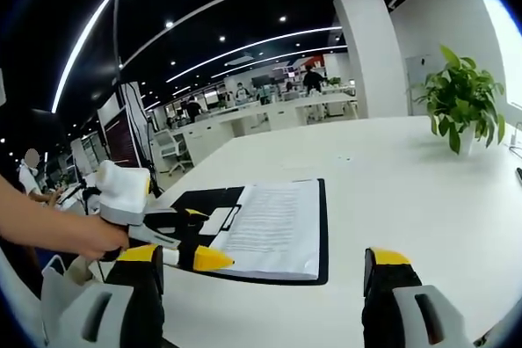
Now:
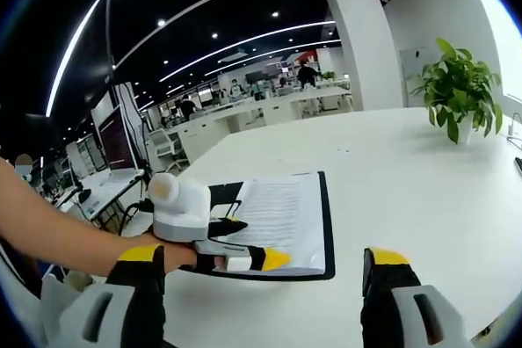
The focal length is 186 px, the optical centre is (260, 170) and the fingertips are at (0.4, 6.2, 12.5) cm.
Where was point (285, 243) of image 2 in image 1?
[280, 248]
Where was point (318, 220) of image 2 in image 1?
[315, 226]
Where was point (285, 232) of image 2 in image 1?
[281, 237]
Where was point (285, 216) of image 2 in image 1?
[282, 222]
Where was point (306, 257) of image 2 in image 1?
[300, 263]
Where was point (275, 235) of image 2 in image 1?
[271, 240]
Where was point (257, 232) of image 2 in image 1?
[254, 236]
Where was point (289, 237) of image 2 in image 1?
[285, 242]
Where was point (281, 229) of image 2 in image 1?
[278, 234]
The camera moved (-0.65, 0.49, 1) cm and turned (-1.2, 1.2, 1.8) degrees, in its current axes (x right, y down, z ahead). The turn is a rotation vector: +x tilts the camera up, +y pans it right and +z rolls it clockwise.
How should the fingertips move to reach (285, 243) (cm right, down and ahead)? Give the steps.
In image 1: (280, 248)
Lens distortion: small
With the camera's turn undone = (280, 248) rotated by (1.2, -1.2, -1.8) degrees = (278, 243)
Shift in x = 278 - 285 = -7 px, too small to triangulate
Estimated depth: about 29.3 cm
Right of the camera: about 4.1 cm
Down from the camera: about 12.4 cm
Offset = (right, down, depth) - fingertips = (4.1, 12.4, 29.3) - (0.4, 6.2, 12.5) = (3.7, 6.2, 16.8) cm
Would closing now pinch that exact spot? no
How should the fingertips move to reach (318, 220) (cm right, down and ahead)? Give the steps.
In image 1: (315, 226)
Lens distortion: small
With the camera's turn undone = (315, 226) rotated by (1.2, -1.2, -1.8) degrees = (312, 220)
Shift in x = 312 - 318 = -6 px, too small to triangulate
Estimated depth: about 32.2 cm
Right of the camera: about 10.7 cm
Down from the camera: about 9.2 cm
Offset = (right, down, depth) - fingertips = (10.7, 9.2, 32.2) - (0.4, 6.2, 12.5) = (10.3, 3.0, 19.7) cm
Would closing now pinch that exact spot? no
